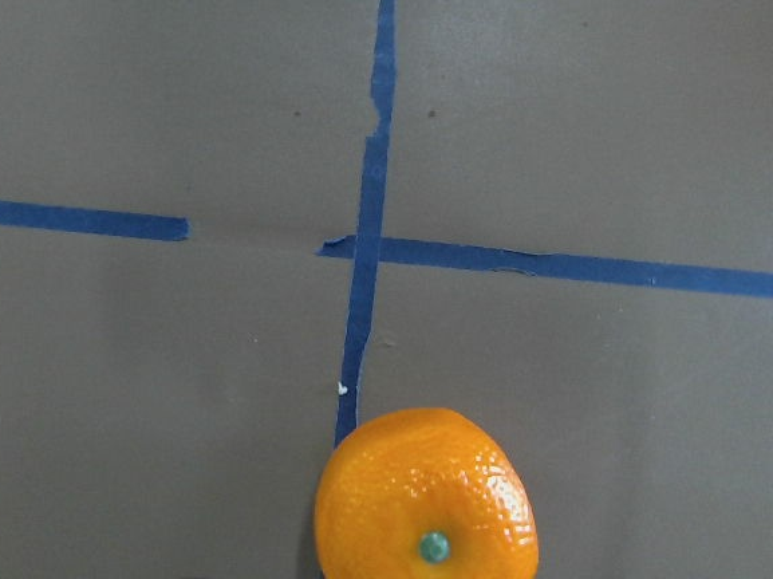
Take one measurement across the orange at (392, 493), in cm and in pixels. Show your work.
True size: about 6.7 cm
Opposite edges: (318, 493), (525, 493)
Size in the image = 525 - 318 = 207 px
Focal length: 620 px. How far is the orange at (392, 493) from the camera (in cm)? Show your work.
Depth = focal length * true size / size in the image = 620 * 6.7 / 207 = 20.1 cm
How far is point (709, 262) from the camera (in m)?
0.248
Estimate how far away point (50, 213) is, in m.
0.251
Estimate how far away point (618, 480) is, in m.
0.240
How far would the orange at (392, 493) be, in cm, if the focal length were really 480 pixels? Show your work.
Depth = focal length * true size / size in the image = 480 * 6.7 / 207 = 15.5 cm
